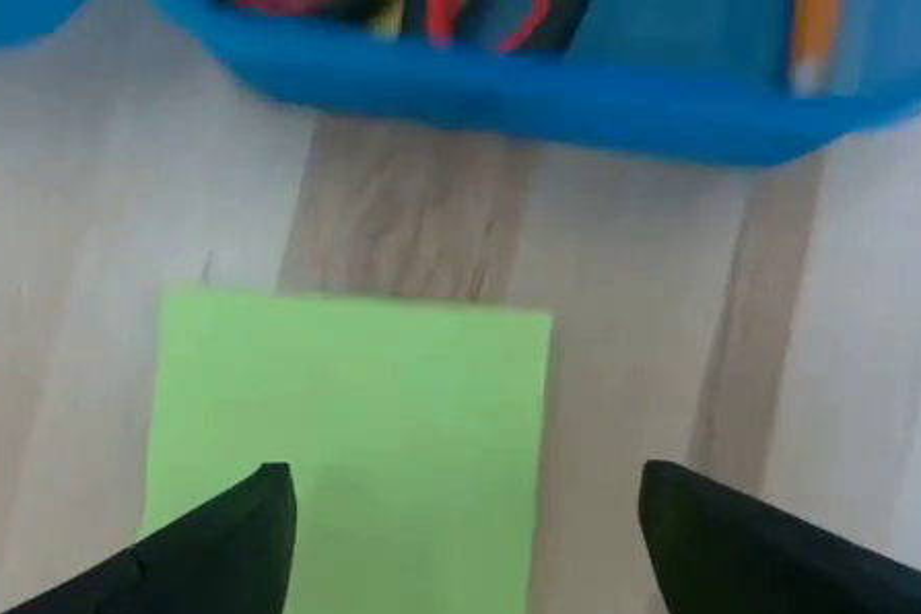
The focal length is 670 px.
Straight-line range from the fingertips to the orange pencil: 12 centimeters.
